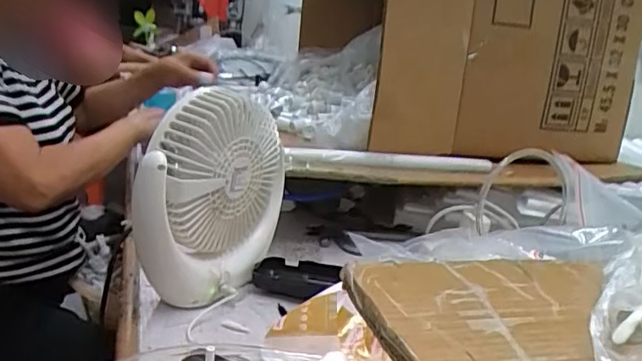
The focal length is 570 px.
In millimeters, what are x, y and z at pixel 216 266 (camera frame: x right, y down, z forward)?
(-110, 91, 598)

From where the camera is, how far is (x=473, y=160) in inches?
31.55

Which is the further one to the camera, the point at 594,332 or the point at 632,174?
the point at 632,174

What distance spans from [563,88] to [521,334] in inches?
25.85

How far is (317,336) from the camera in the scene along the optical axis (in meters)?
0.479

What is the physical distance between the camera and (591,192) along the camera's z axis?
30.19 inches

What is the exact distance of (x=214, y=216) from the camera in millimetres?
580

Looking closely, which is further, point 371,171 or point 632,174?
point 632,174

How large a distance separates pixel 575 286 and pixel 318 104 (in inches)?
25.47

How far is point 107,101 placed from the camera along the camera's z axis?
3.754 feet

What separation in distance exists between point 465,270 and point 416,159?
396 mm

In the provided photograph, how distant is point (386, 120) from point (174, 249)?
1.226 ft

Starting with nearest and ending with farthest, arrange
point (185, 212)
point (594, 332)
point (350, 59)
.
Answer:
point (594, 332) < point (185, 212) < point (350, 59)

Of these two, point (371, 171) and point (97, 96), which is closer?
point (371, 171)

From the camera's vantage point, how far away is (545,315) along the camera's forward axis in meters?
0.330

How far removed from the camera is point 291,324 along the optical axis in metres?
0.487

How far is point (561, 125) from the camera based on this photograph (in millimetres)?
889

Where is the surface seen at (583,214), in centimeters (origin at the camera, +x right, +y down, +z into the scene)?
(36.1, 4.7, 77.8)

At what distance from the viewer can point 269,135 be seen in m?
0.634

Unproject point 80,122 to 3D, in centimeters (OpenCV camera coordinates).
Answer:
(-45.3, -10.9, 106.7)

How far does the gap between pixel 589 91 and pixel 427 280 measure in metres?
0.655

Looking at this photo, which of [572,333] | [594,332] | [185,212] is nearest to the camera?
[594,332]

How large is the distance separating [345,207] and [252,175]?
35.2 cm
